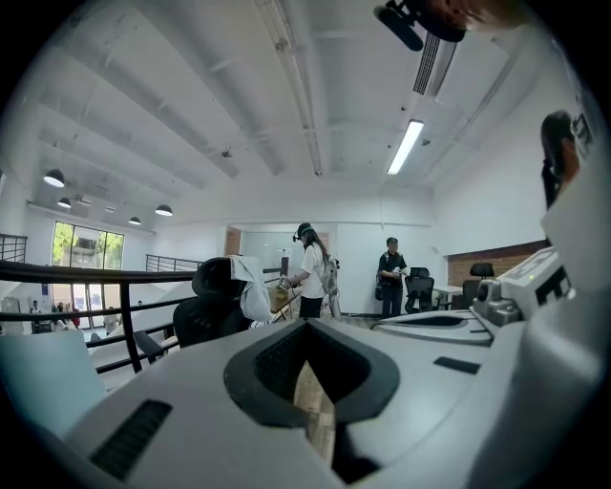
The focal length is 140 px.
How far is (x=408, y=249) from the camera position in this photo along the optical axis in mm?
2939

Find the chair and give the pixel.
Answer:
[206, 310]

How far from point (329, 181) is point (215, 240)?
3848 mm

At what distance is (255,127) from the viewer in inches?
86.45

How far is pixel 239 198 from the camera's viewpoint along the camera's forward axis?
3.98m

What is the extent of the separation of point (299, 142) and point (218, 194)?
3.17 metres

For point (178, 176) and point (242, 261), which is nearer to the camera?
point (242, 261)

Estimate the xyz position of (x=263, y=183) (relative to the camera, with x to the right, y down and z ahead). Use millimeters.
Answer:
(-1155, -1797, 3810)

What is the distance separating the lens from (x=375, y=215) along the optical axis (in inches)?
122.91

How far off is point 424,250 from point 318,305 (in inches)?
117.22

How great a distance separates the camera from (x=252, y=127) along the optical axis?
219.2 cm

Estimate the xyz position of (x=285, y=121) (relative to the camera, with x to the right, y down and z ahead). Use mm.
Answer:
(-334, -2227, 2071)

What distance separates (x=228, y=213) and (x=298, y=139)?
9.539ft

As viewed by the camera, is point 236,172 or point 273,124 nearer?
point 273,124

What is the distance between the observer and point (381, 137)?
6.799ft

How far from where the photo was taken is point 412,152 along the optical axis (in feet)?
6.85

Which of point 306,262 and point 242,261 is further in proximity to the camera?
point 306,262

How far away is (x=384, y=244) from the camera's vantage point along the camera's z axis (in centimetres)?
309.4
